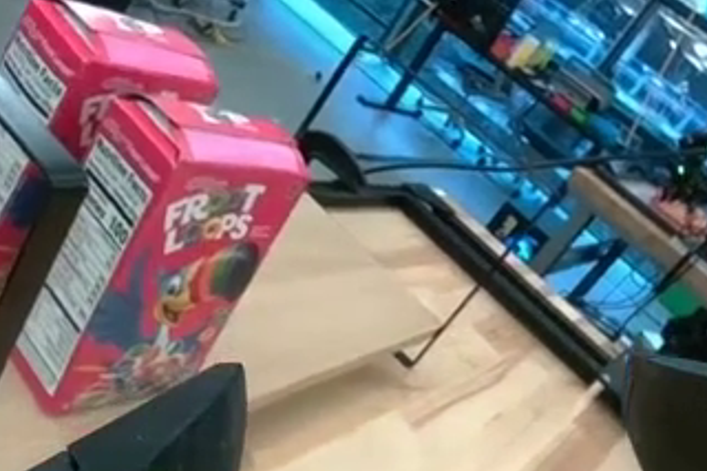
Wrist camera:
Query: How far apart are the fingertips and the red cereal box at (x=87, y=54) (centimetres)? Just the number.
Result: 19.8
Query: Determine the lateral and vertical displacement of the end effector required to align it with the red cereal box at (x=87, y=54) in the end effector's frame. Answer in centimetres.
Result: left 10.7; up 4.0
